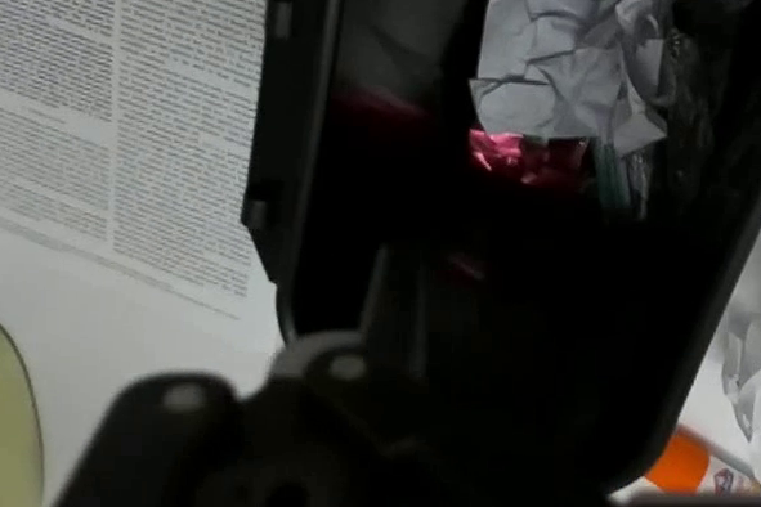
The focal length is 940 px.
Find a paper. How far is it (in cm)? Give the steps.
Pixel: (565, 85)
Opposite edges: (486, 24), (662, 36)
Size in the image = √((662 − 486)² + (36 − 24)²) = 176 px
True size ≈ 7.0 cm
Distance = focal length × true size / size in the image = 940 × 7.0 / 176 = 37.4 cm
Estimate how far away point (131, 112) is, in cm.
50.8
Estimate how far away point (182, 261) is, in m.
0.541
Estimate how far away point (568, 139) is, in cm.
40.7
